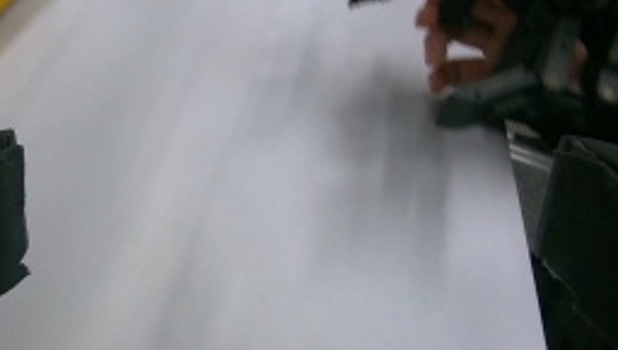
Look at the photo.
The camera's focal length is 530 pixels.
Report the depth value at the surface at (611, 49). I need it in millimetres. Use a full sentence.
From where the picture was taken, the surface at (611, 49) is about 252mm away.
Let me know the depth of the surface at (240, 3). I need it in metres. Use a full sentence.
Along the camera's viewing axis, the surface at (240, 3) is 0.387m out.
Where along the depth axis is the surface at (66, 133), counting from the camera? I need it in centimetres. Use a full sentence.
From the viewpoint of this photo, the surface at (66, 133) is 26.5cm away.
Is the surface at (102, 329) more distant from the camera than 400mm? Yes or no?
No.
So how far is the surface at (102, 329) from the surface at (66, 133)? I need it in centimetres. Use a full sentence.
Measured in 3D, the distance from the surface at (102, 329) to the surface at (66, 133) is 10.9cm.
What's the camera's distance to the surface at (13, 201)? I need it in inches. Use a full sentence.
From the viewpoint of this photo, the surface at (13, 201) is 3.2in away.
